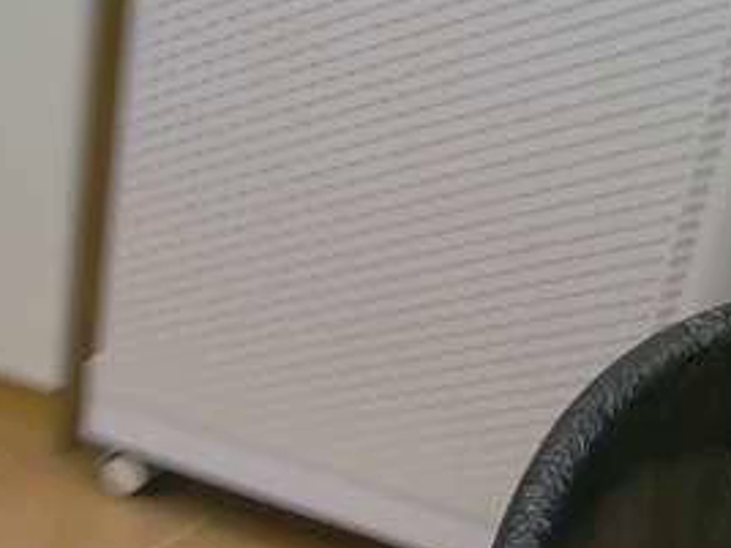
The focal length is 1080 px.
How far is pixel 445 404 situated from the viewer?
35.95 inches

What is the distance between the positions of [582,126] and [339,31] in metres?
0.217

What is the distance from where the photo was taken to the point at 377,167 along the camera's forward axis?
3.004 ft

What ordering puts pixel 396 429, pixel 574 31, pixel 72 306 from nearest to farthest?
1. pixel 574 31
2. pixel 396 429
3. pixel 72 306

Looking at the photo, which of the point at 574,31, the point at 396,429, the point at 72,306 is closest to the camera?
the point at 574,31

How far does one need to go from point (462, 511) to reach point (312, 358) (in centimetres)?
18.9

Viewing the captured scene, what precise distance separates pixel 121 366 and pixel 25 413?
0.821 feet

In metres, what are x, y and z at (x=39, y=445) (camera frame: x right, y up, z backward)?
(-0.359, -0.192, -1.193)

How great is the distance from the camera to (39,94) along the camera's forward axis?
41.96 inches

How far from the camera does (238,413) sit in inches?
39.22

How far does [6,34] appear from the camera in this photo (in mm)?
1072

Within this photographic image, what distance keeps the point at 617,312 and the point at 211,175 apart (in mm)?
377

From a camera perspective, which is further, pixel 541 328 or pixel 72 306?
pixel 72 306

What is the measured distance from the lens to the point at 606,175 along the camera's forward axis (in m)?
0.841

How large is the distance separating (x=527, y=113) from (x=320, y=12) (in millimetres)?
194

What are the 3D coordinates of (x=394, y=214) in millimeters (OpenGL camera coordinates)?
(25, 47, -913)

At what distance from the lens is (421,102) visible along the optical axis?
0.894 metres

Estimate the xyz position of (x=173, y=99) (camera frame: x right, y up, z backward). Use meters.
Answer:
(-0.167, 0.149, -0.985)

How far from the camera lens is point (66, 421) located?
43.01 inches

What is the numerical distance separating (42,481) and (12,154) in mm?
332

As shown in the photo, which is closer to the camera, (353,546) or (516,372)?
(516,372)

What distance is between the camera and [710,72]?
0.806 meters
